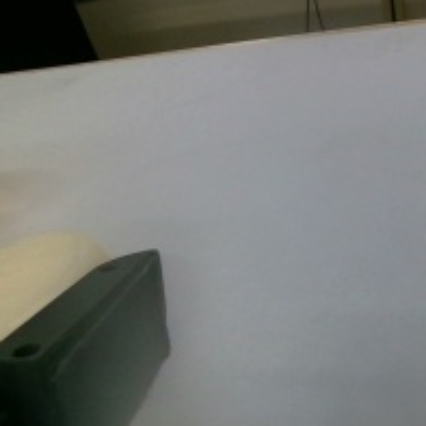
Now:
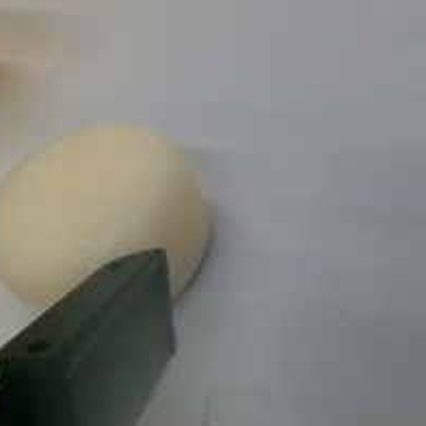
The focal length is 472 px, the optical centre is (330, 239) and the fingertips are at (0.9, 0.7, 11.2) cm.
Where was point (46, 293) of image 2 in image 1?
out of view
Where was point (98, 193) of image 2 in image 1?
[24, 281]
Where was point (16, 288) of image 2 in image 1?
out of view
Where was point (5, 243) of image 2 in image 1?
out of view
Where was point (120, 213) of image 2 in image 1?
[40, 294]
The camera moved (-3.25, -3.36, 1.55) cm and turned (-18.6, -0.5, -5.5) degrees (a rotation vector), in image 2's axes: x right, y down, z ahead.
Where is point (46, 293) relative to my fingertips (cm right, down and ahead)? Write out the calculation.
Same point in image 1: out of view, so can't triangulate
Depth ≈ 13.2 cm
Right of the camera = (x - centre x) * depth / focal length = (46 - 330) * 13.2 / 472 = -7.9 cm
Down from the camera = (y - centre y) * depth / focal length = (293 - 239) * 13.2 / 472 = 1.5 cm
From the fingertips = (right, down, depth) - fingertips = (-7.9, 1.5, 13.2) - (0.9, 0.7, 11.2) = (-8.8, 0.8, 2.0) cm
Between the fingers? no
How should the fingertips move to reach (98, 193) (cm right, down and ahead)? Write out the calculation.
Same point in image 1: (24, 281)
Lens distortion: small
Corrected for the turn = (24, 281) rotated by (18.6, 0.5, 5.5) degrees = (24, 95)
Shift in y = 95 - 193 = -98 px
Pixels from centre = 95 - 239 = -144 px
Depth = (focal length * move down - pixels from centre * move ahead) / shift = (472 * (-3.36) - (-144) * 1.55) / (-98) = (-1585.92 - (-223.2)) / (-98) = -1362.72 / (-98) = 13.9 cm
Right of the camera = (x - centre x) * depth / focal length = (98 - 330) * 13.9 / 472 = -6.8 cm
Down from the camera = (y - centre y) * depth / focal length = (193 - 239) * 13.9 / 472 = -1.4 cm
From the fingertips = (right, down, depth) - fingertips = (-6.8, -1.4, 13.9) - (0.9, 0.7, 11.2) = (-7.7, -2.1, 2.7) cm
Between the fingers? no
